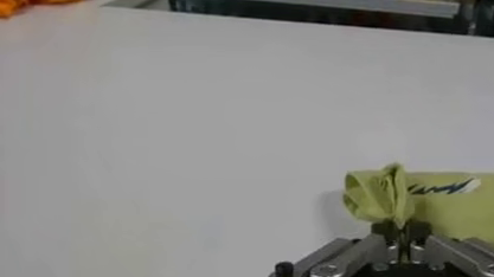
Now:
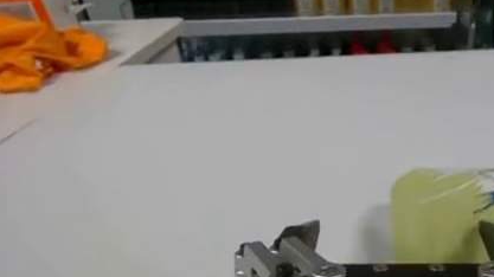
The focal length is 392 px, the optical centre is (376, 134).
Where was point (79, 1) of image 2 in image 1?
out of view
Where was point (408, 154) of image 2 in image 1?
[392, 125]
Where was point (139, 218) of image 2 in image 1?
[95, 155]
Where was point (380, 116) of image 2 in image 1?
[368, 86]
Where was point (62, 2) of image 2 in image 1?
out of view
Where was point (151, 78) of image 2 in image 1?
[133, 22]
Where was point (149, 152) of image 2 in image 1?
[119, 92]
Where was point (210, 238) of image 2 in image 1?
[169, 183]
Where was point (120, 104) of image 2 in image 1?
[95, 43]
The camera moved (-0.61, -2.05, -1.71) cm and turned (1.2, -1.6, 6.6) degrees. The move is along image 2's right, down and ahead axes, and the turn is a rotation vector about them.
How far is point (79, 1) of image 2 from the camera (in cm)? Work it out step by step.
Match in image 1: out of view, so can't triangulate
Estimated depth ≈ 88.4 cm
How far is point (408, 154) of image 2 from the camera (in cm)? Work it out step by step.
Match in image 1: (392, 125)
Lens distortion: small
With the camera's turn undone = (392, 125) rotated by (-1.2, 1.6, -6.6) degrees = (402, 131)
Shift in y = 131 - 154 = -23 px
Pixels from centre = 131 - 134 = -3 px
Depth = (focal length · move down - pixels from centre · move ahead) / shift = (392 · (-2.05) - (-3) · (-1.71)) / (-23) = (-803.6 - 5.13) / (-23) = -808.73 / (-23) = 35.2 cm
